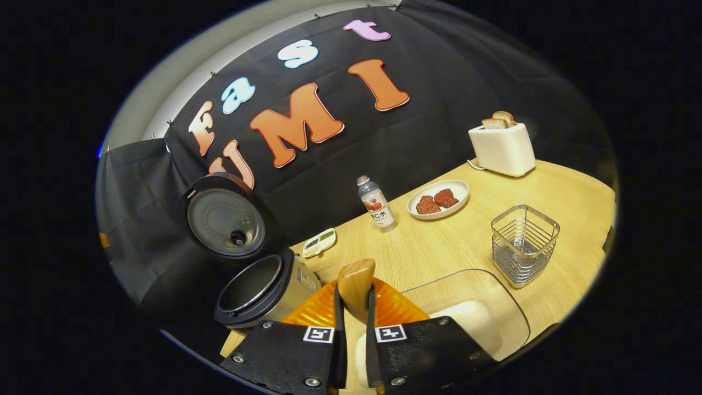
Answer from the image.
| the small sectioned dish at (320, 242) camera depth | 0.679 meters. |
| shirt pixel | Not in the image. |
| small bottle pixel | (375, 203) |
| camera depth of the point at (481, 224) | 0.314 meters. |
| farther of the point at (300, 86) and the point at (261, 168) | The point at (261, 168). |
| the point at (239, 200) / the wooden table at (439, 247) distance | 0.438 meters. |
